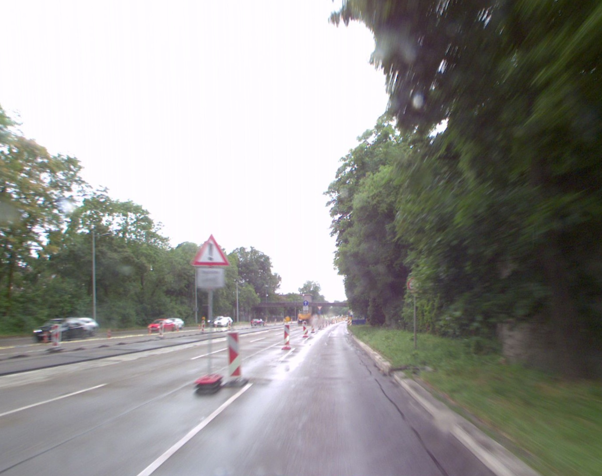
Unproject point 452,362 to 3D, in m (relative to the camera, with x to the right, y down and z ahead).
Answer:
(4.20, 3.34, 11.11)

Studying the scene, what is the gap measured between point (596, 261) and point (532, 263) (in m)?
1.40

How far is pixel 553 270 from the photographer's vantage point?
7291mm

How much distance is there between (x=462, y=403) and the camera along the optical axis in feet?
20.2

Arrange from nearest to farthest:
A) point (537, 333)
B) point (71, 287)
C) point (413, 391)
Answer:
1. point (413, 391)
2. point (537, 333)
3. point (71, 287)

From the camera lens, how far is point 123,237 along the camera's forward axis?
172 ft

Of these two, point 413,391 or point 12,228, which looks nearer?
point 413,391

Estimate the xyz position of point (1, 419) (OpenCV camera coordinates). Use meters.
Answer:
(-4.57, 2.75, 6.38)

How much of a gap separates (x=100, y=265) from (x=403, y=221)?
146ft

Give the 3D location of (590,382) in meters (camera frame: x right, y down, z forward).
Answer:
(4.45, 2.16, 6.02)

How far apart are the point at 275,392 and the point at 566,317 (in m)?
5.59

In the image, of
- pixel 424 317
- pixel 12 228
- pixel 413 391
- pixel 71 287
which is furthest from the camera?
pixel 71 287

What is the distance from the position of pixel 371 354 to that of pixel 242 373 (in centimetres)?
794

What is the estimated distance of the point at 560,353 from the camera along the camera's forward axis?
275 inches

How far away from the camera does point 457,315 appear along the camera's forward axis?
27.8 feet

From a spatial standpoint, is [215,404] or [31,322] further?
[31,322]

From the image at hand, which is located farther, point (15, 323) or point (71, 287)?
point (71, 287)

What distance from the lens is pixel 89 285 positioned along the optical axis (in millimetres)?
46553

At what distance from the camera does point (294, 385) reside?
933cm

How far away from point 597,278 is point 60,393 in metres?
10.9

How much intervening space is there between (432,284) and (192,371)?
758 cm

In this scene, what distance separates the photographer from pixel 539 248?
23.9 feet

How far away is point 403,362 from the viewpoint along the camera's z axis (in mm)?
11827
